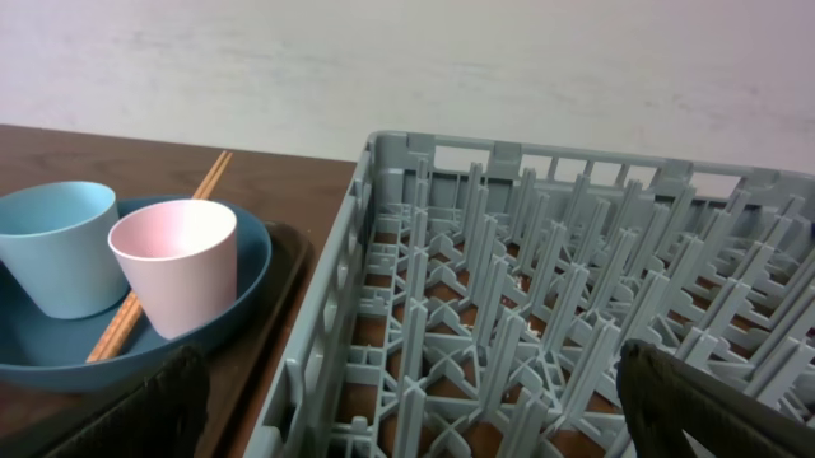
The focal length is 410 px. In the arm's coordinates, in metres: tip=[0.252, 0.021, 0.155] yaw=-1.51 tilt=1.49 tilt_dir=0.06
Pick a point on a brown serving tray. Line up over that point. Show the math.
Brown serving tray: at (29, 406)
Going straight down, the gripper lands: below the picture
Error right in the picture ≈ -0.221 m
Error up in the picture ≈ 0.097 m
Picture right, in the arm's axes = (cos(yaw), sin(yaw)) = (cos(-1.51), sin(-1.51)) = (0.061, -0.998)
Picture up, in the arm's axes = (-sin(yaw), cos(yaw)) = (0.998, 0.061)
Move = error right * picture right + error up * picture up = -0.221 * (0.061, -0.998) + 0.097 * (0.998, 0.061) = (0.083, 0.226) m
New position = tip + move = (0.252, 0.021) + (0.083, 0.226) = (0.335, 0.247) m
Distance to move = sqrt(0.083^2 + 0.226^2) = 0.241 m
Already lined up (within 0.02 m)? 0.241 >= 0.02, so no
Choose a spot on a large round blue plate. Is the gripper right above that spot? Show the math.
Large round blue plate: at (46, 344)
Going straight down, the gripper lands: below the picture
Error right in the picture ≈ -0.243 m
Error up in the picture ≈ 0.141 m
Picture right, in the arm's axes = (cos(yaw), sin(yaw)) = (cos(-1.51), sin(-1.51)) = (0.061, -0.998)
Picture up, in the arm's axes = (-sin(yaw), cos(yaw)) = (0.998, 0.061)
Move = error right * picture right + error up * picture up = -0.243 * (0.061, -0.998) + 0.141 * (0.998, 0.061) = (0.126, 0.251) m
New position = tip + move = (0.252, 0.021) + (0.126, 0.251) = (0.378, 0.272) m
Distance to move = sqrt(0.126^2 + 0.251^2) = 0.281 m
Lined up (within 0.02 m)? 0.281 >= 0.02, so no
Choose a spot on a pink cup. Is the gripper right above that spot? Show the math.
Pink cup: at (173, 246)
Going straight down, the gripper lands: below the picture
Error right in the picture ≈ -0.168 m
Error up in the picture ≈ 0.192 m
Picture right, in the arm's axes = (cos(yaw), sin(yaw)) = (cos(-1.51), sin(-1.51)) = (0.061, -0.998)
Picture up, in the arm's axes = (-sin(yaw), cos(yaw)) = (0.998, 0.061)
Move = error right * picture right + error up * picture up = -0.168 * (0.061, -0.998) + 0.192 * (0.998, 0.061) = (0.181, 0.179) m
New position = tip + move = (0.252, 0.021) + (0.181, 0.179) = (0.433, 0.200) m
Distance to move = sqrt(0.181^2 + 0.179^2) = 0.255 m
Lined up (within 0.02 m)? 0.255 >= 0.02, so no
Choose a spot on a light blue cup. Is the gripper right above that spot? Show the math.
Light blue cup: at (57, 215)
Going straight down, the gripper lands: below the picture
Error right in the picture ≈ -0.254 m
Error up in the picture ≈ 0.201 m
Picture right, in the arm's axes = (cos(yaw), sin(yaw)) = (cos(-1.51), sin(-1.51)) = (0.061, -0.998)
Picture up, in the arm's axes = (-sin(yaw), cos(yaw)) = (0.998, 0.061)
Move = error right * picture right + error up * picture up = -0.254 * (0.061, -0.998) + 0.201 * (0.998, 0.061) = (0.185, 0.266) m
New position = tip + move = (0.252, 0.021) + (0.185, 0.266) = (0.437, 0.287) m
Distance to move = sqrt(0.185^2 + 0.266^2) = 0.324 m
Lined up (within 0.02 m)? 0.324 >= 0.02, so no
